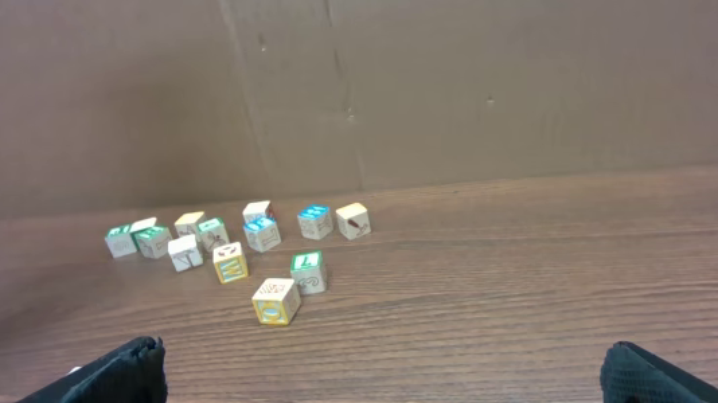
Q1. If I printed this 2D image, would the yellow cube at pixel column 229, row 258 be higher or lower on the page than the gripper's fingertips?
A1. higher

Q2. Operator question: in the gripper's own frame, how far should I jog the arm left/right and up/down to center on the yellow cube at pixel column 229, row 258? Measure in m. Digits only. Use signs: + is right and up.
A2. (-0.180, -0.179)

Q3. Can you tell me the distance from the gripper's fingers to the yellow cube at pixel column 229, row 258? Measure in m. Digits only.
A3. 0.416

